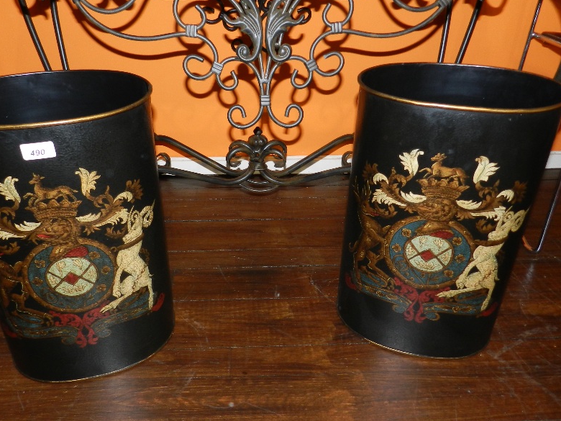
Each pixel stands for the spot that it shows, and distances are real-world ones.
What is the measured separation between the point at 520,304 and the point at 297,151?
2.51 ft

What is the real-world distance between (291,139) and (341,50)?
0.29m

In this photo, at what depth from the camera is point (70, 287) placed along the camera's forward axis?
778mm

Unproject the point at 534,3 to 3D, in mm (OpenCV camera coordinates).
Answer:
(685, -557, 1442)

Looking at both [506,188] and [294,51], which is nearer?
[506,188]

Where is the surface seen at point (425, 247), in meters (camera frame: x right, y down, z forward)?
(0.23, 0.06, 0.83)

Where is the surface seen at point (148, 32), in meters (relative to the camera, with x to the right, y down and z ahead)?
(-0.35, -0.47, 1.38)

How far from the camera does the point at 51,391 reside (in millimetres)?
866

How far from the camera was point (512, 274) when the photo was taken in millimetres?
1192

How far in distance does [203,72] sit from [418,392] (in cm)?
99

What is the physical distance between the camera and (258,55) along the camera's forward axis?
3.67 feet

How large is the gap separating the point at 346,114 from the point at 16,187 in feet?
3.45

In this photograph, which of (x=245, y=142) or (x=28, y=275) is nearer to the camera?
(x=28, y=275)

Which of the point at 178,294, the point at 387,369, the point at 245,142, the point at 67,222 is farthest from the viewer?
the point at 245,142

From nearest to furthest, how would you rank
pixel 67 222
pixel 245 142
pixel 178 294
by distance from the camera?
pixel 67 222
pixel 178 294
pixel 245 142

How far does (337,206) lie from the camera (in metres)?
1.44

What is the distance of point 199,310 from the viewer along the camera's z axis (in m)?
1.05

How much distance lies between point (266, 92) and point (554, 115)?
61 cm

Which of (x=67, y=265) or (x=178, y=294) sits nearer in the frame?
(x=67, y=265)

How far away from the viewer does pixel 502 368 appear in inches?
36.9

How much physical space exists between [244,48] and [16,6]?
0.68 meters

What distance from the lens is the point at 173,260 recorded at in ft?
3.95

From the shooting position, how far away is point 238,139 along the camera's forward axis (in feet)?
5.12
